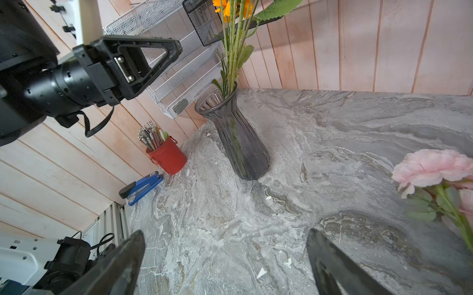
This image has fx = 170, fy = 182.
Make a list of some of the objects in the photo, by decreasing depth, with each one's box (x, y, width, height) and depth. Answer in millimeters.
1. blue stapler: [119, 171, 45, 35], 595 mm
2. black wire mesh basket: [182, 0, 99, 46], 580 mm
3. red bucket: [146, 136, 41, 39], 575 mm
4. gray glass vase: [195, 88, 75, 92], 376 mm
5. orange flower: [223, 3, 8, 20], 305 mm

